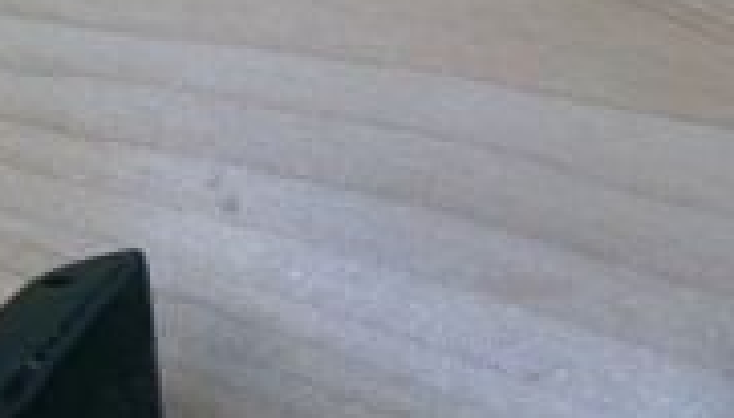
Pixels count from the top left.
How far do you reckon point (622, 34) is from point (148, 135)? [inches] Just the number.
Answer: 3
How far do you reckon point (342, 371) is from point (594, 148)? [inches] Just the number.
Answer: 2
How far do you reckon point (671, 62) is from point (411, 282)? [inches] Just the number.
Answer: 2
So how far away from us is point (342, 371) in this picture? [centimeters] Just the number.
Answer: 10
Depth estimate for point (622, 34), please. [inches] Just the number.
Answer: 5
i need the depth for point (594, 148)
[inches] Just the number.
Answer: 5
